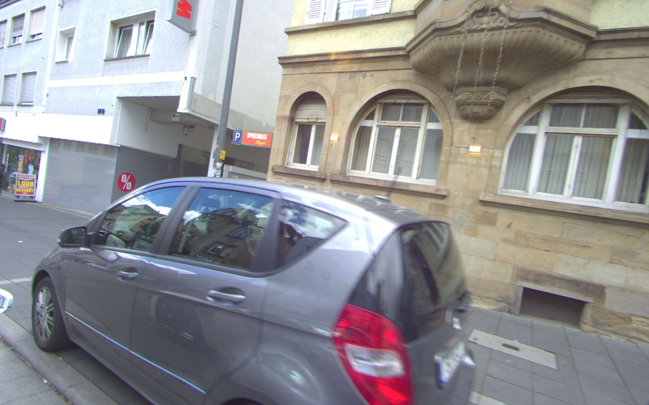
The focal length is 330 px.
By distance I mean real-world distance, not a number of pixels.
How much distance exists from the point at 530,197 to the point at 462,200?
1.06 m

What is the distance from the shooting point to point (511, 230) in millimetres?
5425

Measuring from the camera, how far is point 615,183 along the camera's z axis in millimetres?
5044

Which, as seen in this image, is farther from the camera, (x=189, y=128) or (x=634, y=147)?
(x=189, y=128)

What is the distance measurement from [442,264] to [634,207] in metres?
4.78

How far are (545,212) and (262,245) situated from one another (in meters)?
4.42

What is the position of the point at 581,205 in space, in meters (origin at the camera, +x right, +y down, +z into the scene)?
(4.01, -0.09, 5.24)

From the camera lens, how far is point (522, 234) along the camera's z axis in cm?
537

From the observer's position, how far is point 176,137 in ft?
44.4

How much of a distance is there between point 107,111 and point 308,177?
342 inches

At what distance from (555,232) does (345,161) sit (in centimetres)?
395

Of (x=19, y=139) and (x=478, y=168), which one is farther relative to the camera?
(x=19, y=139)

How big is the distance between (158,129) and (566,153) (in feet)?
42.3

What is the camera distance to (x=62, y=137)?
1318 centimetres

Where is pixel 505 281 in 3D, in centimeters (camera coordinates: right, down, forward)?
(292, 110, 543)

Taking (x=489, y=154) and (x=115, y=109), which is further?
(x=115, y=109)

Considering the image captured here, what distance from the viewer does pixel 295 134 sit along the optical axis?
8.10m

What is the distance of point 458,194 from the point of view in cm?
591

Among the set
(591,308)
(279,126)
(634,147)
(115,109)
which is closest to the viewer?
(591,308)

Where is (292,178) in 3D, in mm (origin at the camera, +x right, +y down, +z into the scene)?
(-786, -739, 7749)

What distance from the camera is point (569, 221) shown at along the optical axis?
5077mm

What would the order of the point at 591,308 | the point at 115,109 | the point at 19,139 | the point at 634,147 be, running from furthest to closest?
the point at 19,139, the point at 115,109, the point at 634,147, the point at 591,308

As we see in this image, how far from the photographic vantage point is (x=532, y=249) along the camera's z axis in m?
5.28
